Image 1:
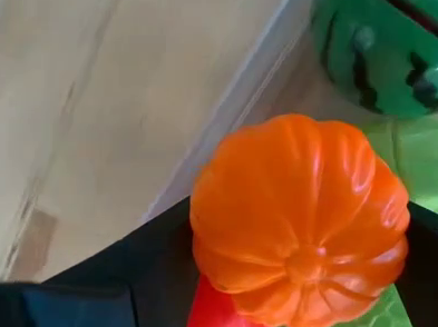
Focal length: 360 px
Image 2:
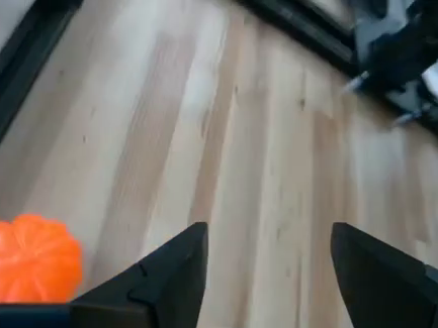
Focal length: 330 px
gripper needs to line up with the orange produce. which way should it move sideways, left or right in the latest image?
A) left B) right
A
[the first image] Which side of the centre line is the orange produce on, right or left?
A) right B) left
A
